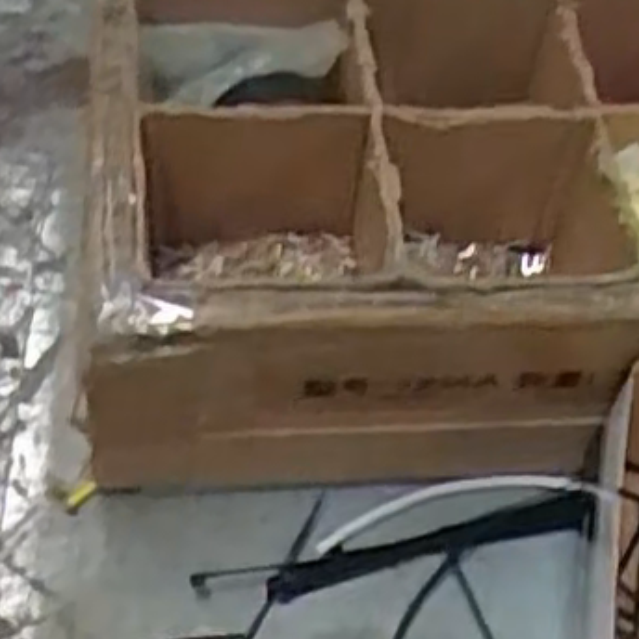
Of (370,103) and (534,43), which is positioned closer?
(370,103)

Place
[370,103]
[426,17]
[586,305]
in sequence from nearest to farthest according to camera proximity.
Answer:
[586,305] < [370,103] < [426,17]

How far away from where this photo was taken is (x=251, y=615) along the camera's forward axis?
1.402 feet

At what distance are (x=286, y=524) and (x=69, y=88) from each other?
0.778 ft

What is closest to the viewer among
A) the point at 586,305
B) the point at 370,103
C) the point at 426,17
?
the point at 586,305

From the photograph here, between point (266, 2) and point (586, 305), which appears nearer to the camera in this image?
point (586, 305)

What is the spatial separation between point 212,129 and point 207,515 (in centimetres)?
14.0

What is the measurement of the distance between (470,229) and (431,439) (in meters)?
0.09

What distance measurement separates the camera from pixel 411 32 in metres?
0.50

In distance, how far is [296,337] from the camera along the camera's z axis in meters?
0.39

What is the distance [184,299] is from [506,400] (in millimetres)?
122

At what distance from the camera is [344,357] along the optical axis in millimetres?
398

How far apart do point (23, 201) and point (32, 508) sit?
150mm

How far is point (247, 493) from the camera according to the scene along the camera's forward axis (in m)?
0.46

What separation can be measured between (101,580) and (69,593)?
1.1 centimetres

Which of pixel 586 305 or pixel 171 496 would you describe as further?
pixel 171 496

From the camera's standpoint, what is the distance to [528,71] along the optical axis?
0.51 metres

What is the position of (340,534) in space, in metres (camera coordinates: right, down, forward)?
(0.008, 0.077, 0.444)

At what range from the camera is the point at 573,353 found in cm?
41.0

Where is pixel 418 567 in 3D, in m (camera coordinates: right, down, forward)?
(0.036, 0.089, 0.442)

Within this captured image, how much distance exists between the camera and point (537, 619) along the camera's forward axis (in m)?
0.43

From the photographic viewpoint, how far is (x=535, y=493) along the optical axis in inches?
18.20

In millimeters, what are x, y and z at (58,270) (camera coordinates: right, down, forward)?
(-106, -20, 505)
